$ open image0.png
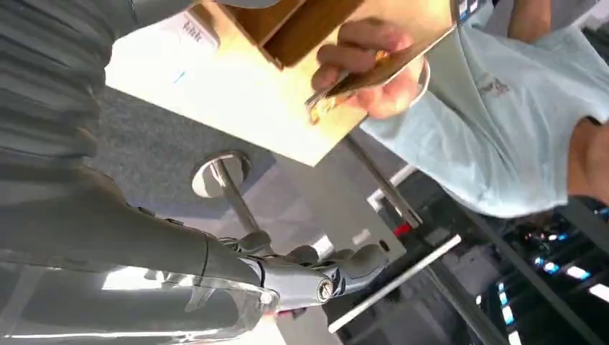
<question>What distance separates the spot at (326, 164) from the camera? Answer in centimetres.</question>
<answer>128</answer>
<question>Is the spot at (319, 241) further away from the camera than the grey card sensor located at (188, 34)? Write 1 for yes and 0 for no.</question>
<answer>1</answer>
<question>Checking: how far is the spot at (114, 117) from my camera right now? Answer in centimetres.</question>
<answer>120</answer>
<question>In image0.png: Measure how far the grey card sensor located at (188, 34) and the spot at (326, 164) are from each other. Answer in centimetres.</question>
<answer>98</answer>
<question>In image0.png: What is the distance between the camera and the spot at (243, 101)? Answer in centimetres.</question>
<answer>47</answer>
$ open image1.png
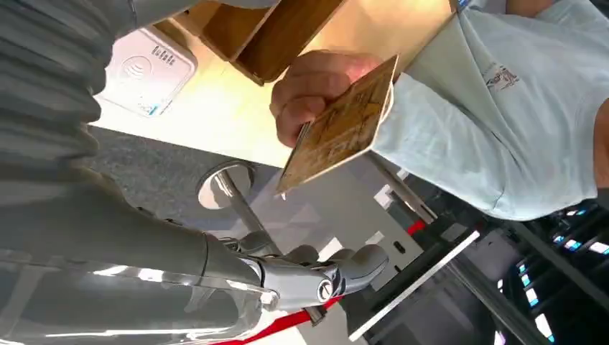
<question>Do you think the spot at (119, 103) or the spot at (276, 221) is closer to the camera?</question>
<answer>spot at (119, 103)</answer>
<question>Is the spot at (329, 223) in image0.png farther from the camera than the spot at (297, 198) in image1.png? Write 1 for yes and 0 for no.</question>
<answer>0</answer>
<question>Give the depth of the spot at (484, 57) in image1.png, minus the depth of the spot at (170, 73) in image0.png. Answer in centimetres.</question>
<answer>20</answer>
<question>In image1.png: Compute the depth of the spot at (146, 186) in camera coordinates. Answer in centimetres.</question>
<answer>143</answer>
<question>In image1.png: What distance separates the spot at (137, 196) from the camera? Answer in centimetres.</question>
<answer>144</answer>
